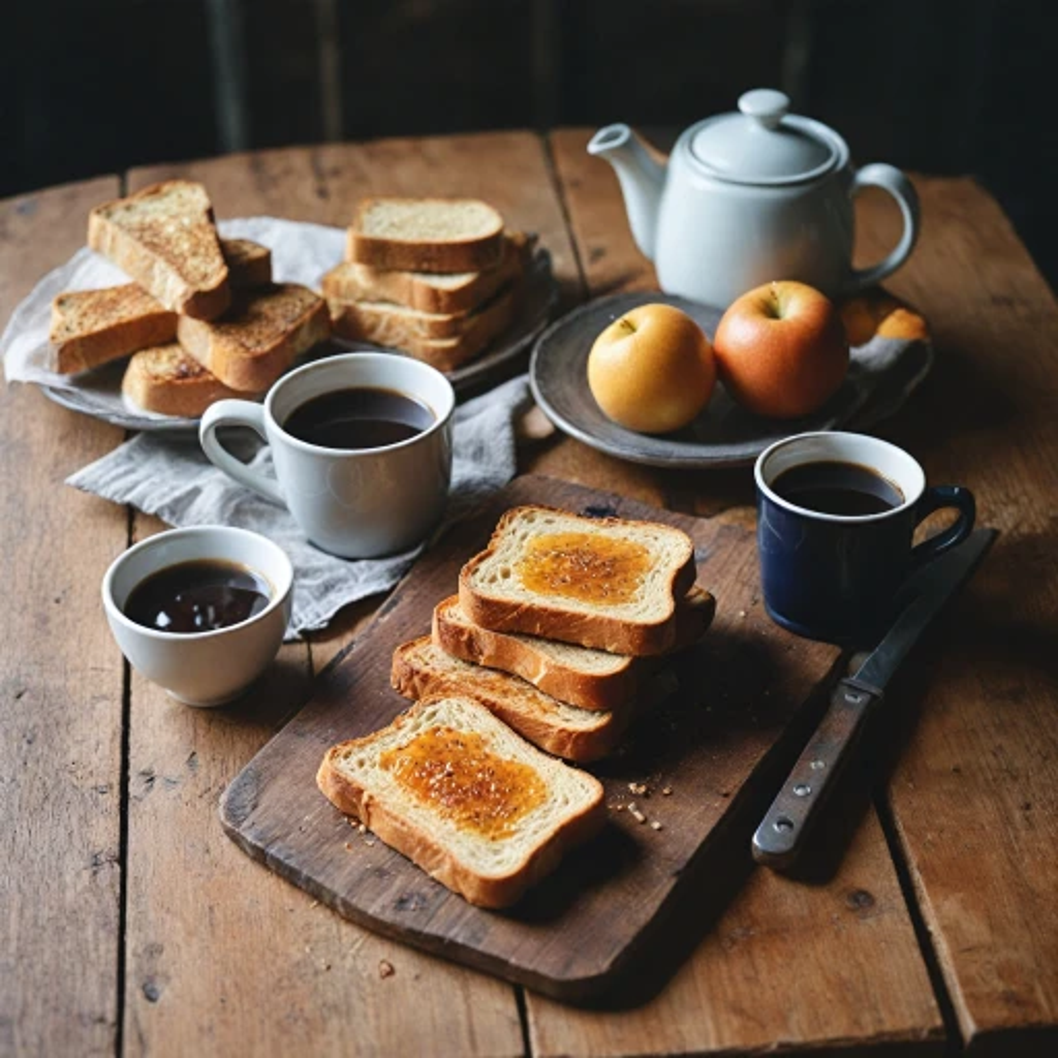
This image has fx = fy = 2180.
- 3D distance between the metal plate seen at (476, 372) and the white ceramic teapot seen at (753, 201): 168 mm
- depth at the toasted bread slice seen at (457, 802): 867 mm
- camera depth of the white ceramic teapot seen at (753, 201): 1120 mm
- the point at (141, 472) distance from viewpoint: 1074 mm
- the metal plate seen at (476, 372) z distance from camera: 1136 mm
